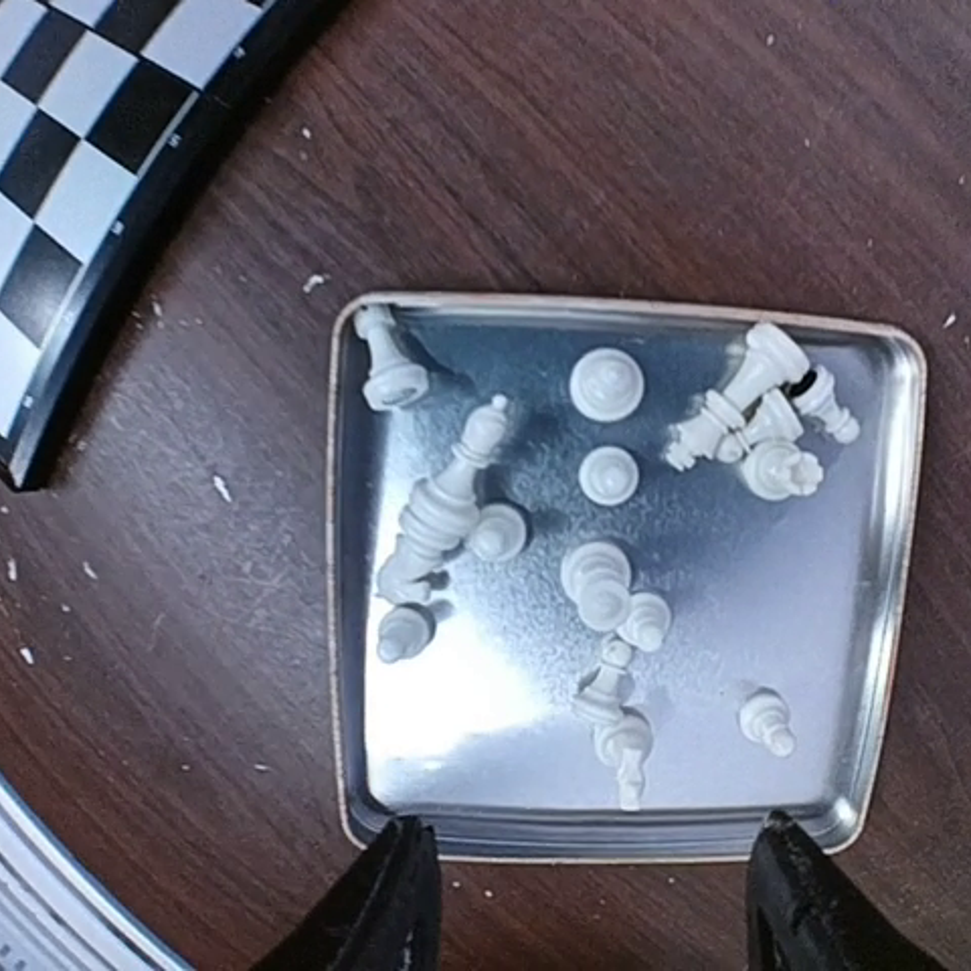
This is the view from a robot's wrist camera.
What is the lateral distance, with direction, from the gripper tips to the shallow metal tray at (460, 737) in cm? Use signs: + is right.
-3.9
Along the approach vector, what's the offset from the TCP to the shallow metal tray in cm?
8.8
